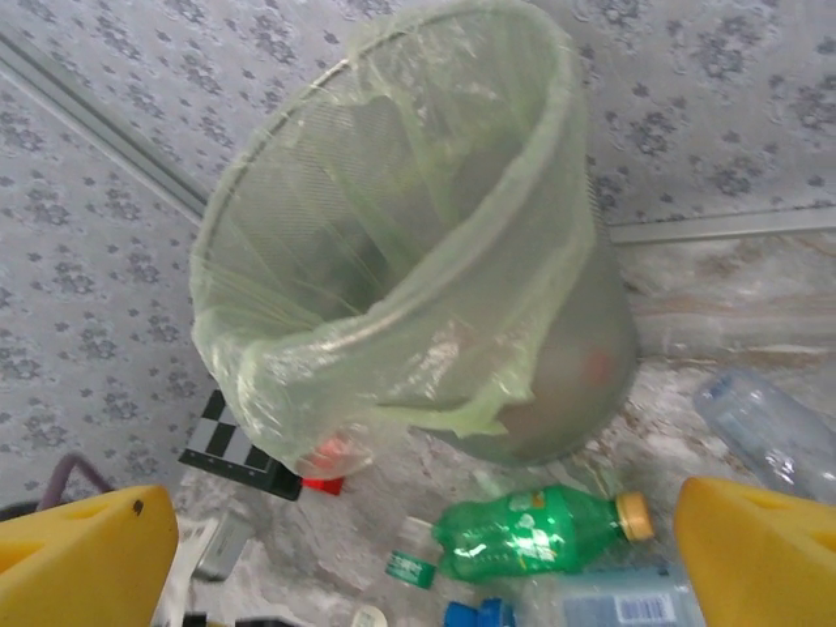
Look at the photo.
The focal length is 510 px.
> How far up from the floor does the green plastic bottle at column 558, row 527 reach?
about 6.0 centimeters
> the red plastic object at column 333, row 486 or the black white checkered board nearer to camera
the red plastic object
